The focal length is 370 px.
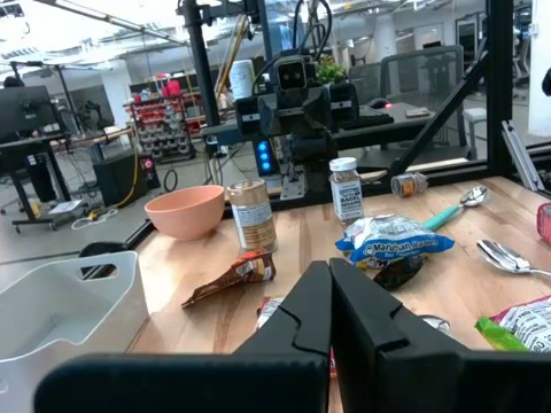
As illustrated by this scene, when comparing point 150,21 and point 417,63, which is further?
point 150,21

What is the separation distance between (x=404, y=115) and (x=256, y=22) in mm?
580

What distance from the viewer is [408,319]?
0.221 ft

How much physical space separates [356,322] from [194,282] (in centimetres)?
49.2

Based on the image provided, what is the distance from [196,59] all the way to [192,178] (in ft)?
12.154

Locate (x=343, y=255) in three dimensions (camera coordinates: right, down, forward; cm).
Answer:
(9.8, 7.0, 52.7)

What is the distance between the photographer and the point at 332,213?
2.288ft

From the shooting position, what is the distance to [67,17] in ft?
15.267

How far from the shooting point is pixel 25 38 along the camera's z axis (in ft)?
15.331

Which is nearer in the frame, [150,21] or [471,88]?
[471,88]

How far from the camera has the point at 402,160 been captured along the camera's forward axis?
2.384 feet

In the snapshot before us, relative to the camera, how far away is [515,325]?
0.274 meters

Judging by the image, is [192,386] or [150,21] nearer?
[192,386]

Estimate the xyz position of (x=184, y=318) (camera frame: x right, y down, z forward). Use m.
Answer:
(-0.110, 0.136, 0.453)

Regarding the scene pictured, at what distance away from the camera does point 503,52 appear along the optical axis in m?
0.649

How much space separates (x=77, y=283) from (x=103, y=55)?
5255 millimetres

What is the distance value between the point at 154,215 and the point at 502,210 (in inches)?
22.73

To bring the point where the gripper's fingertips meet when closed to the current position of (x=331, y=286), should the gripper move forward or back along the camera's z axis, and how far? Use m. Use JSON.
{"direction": "back", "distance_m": 0.023}

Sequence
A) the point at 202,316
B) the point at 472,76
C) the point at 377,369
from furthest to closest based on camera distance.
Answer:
the point at 472,76 → the point at 202,316 → the point at 377,369

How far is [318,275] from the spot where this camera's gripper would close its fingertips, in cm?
1.8

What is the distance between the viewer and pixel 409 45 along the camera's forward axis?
465.3 centimetres

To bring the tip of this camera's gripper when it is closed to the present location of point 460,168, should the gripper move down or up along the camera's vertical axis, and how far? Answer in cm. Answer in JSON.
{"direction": "up", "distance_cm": 10.1}

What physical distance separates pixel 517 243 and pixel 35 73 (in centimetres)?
577.9

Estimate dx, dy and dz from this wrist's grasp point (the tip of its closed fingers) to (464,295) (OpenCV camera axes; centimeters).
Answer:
(18.6, 7.5, 27.5)

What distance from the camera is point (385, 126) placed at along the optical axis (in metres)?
1.163

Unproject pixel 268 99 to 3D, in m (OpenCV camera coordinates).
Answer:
(-0.011, -0.163, 0.569)

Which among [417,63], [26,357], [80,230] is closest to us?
[26,357]
